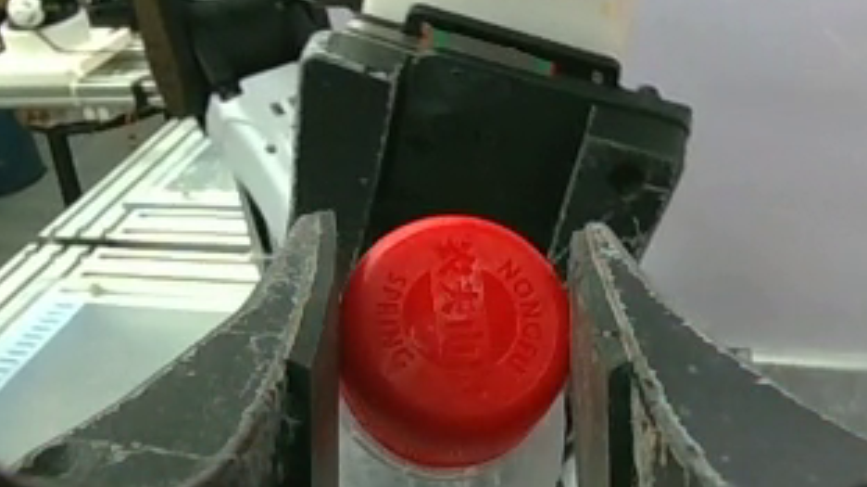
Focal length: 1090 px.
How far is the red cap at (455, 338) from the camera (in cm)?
13.9
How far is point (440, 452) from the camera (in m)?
0.137
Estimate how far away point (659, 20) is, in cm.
75.0
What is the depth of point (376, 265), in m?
0.141
